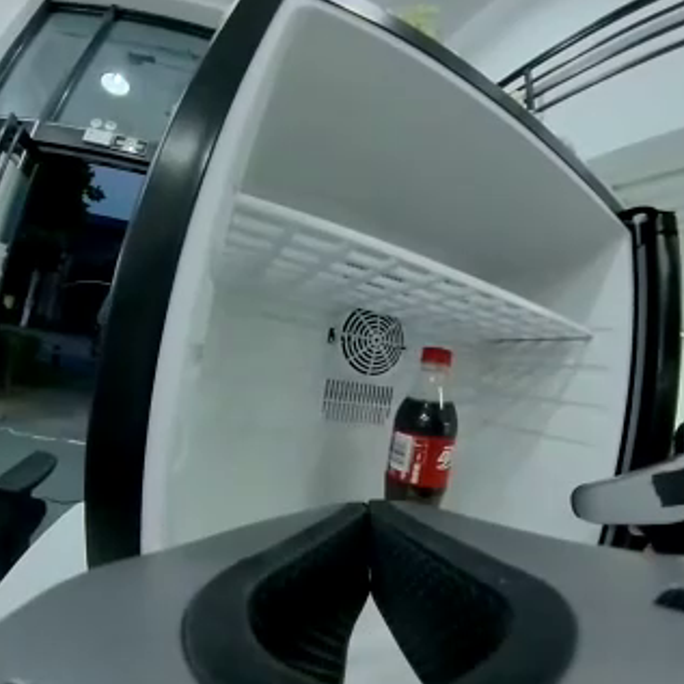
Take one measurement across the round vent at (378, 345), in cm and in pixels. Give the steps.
Real span ≈ 7.7 cm
Endpoints: (342, 333), (402, 353)
Span in the image = √((402 - 342)² + (353 - 333)²) = 63 px
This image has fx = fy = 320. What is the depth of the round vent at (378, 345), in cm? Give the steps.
Distance from the camera = focal length · real span / span in the image = 320 · 7.7 / 63 = 39.1 cm
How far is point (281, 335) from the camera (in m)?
0.331
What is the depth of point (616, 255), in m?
0.295
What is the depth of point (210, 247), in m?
0.119
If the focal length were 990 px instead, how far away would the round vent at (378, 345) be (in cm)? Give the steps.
Distance from the camera = focal length · real span / span in the image = 990 · 7.7 / 63 = 121.0 cm
